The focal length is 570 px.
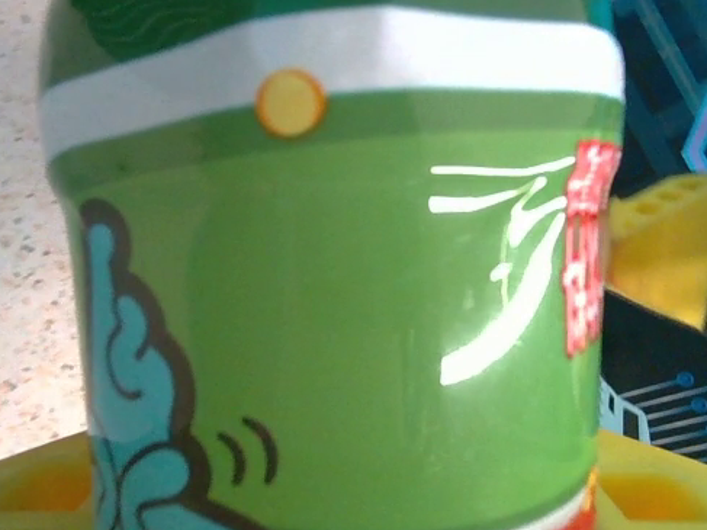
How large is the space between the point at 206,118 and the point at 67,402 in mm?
210

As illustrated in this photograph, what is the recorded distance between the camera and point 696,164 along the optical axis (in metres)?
0.592

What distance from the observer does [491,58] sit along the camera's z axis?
0.047m

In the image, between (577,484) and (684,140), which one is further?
(684,140)

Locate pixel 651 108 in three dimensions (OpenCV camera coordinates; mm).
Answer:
(317, -167, 593)

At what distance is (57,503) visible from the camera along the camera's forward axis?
0.070m

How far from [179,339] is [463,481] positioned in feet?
0.088

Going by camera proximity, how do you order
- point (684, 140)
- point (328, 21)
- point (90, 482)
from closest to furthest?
point (328, 21) → point (90, 482) → point (684, 140)

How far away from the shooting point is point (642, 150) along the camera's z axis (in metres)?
0.611

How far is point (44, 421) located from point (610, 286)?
208 millimetres

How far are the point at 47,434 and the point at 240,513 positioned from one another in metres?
0.197

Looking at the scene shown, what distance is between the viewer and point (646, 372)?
695mm

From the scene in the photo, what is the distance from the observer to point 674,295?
201 millimetres

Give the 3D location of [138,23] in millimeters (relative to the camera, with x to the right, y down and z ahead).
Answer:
(-19, -22, 49)

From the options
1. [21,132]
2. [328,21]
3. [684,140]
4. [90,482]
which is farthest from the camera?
[684,140]

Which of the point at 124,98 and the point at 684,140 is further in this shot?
the point at 684,140

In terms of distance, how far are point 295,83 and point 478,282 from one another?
0.023 metres

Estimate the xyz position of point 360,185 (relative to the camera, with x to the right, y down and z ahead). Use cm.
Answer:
(0.1, -0.7, 4.7)

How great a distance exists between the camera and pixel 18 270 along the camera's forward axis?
8.81 inches

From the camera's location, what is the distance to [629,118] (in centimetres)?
60.5

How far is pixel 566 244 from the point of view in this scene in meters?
0.052

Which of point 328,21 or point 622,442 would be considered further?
point 622,442

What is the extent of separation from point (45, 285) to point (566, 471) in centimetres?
23.0
